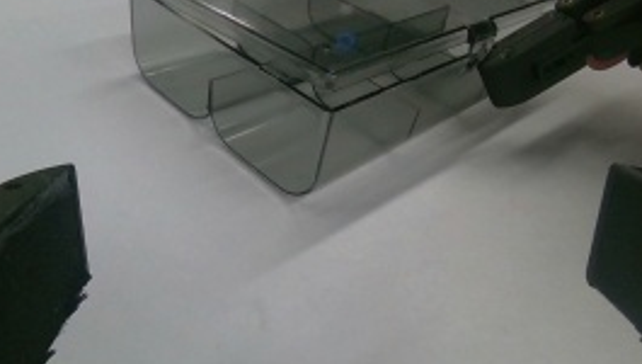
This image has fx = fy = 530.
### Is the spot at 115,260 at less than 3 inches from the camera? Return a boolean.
false

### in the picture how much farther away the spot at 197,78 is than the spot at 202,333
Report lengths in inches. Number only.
2.5

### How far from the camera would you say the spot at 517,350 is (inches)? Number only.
6.6

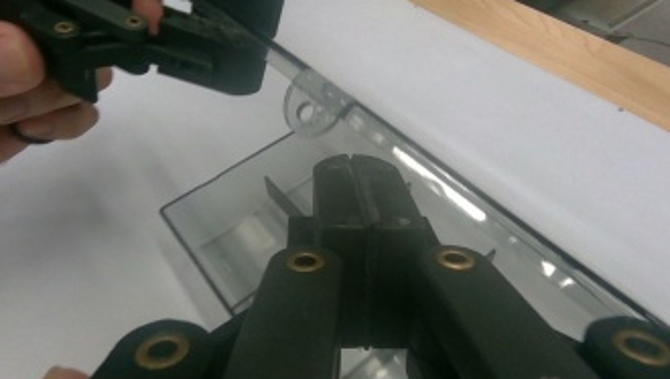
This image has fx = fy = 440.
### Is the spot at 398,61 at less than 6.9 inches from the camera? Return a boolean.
false

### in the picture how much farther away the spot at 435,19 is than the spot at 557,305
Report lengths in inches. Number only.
6.9

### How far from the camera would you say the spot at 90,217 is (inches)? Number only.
11.0

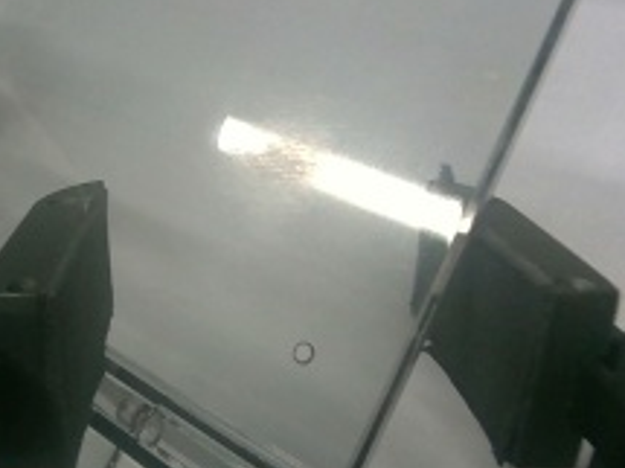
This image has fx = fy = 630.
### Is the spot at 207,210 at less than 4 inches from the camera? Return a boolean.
false

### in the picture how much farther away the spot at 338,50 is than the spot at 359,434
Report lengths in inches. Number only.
1.6

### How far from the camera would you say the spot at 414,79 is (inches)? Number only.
5.9

